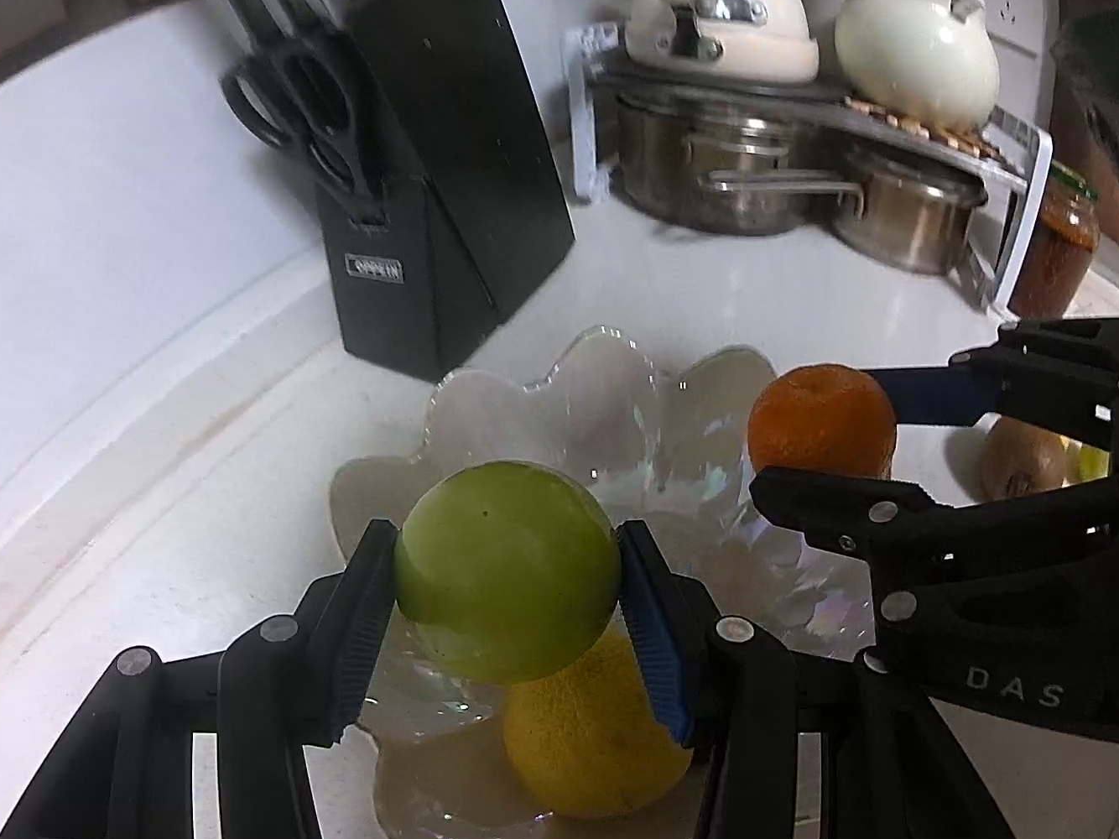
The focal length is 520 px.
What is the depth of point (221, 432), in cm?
28.6
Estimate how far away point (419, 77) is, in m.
0.19
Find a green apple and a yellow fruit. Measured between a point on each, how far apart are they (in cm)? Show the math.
Green apple: at (504, 555), depth: about 9.2 cm
Yellow fruit: at (584, 741), depth: about 10.3 cm
Difference across the image: about 5.6 cm
Depth difference = 10.3 - 9.2 = 1.1 cm
Total distance = sqrt(difference across the image^2 + depth difference^2) = sqrt(5.6^2 + 1.1^2) = 5.7 cm
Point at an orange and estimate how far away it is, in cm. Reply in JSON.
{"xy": [826, 419], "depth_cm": 12.1}
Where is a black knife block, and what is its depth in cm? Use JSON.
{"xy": [476, 226], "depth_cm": 26.6}
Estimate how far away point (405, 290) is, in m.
0.26
